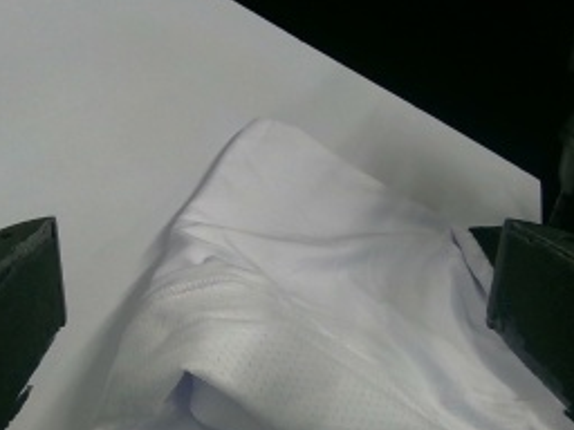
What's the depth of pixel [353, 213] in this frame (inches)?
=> Estimated at 11 in.
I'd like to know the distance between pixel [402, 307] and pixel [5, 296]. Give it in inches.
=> 8 in or so.
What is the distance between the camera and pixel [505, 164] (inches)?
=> Around 18 in.
